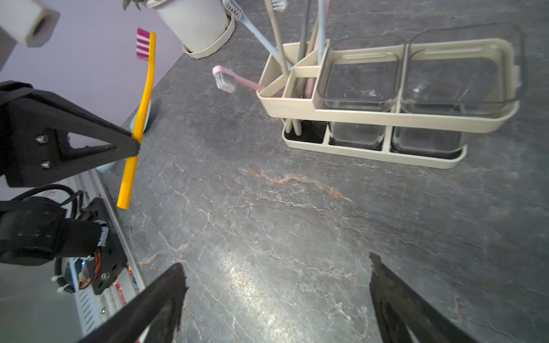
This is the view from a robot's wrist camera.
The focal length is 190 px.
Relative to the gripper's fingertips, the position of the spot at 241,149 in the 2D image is higher.
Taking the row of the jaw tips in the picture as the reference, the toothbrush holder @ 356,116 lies above it.
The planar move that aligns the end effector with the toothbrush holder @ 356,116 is 8 centimeters right and 4 centimeters up.
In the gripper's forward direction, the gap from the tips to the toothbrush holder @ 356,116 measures 14 centimeters.
